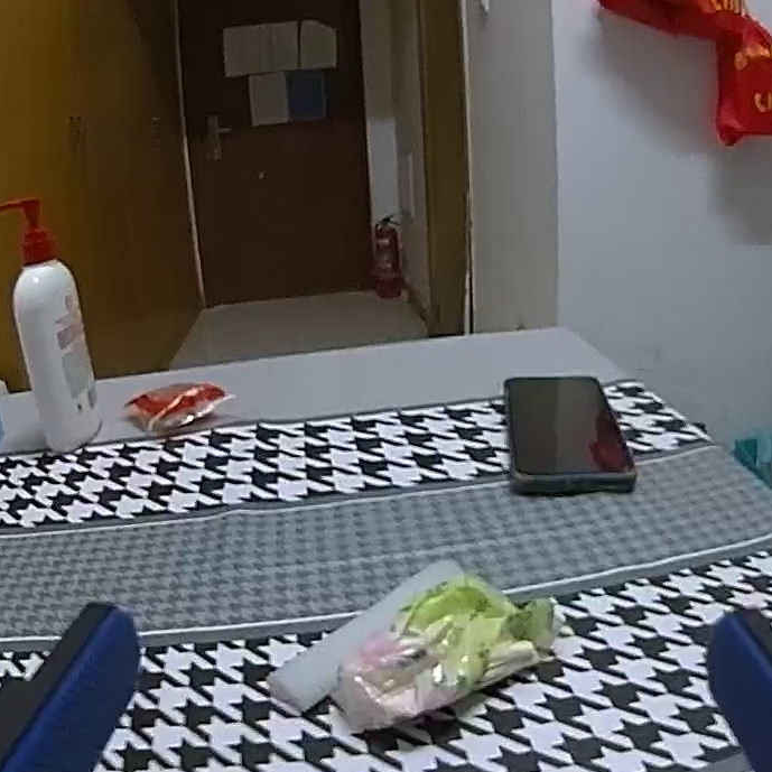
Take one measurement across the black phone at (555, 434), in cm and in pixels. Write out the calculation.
True size ~ 7.6 cm
Edges: (508, 437), (621, 432)
Size in the image = sqrt((621 - 508)**2 + (437 - 432)**2) = 113 px
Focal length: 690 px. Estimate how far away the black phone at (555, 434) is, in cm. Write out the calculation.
Depth = focal length * true size / size in the image = 690 * 7.6 / 113 = 46.4 cm
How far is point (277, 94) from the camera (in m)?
3.548
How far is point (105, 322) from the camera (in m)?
2.148
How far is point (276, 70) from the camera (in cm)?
349.1
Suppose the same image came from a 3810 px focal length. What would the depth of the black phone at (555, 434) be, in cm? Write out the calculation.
Depth = focal length * true size / size in the image = 3810 * 7.6 / 113 = 256.2 cm
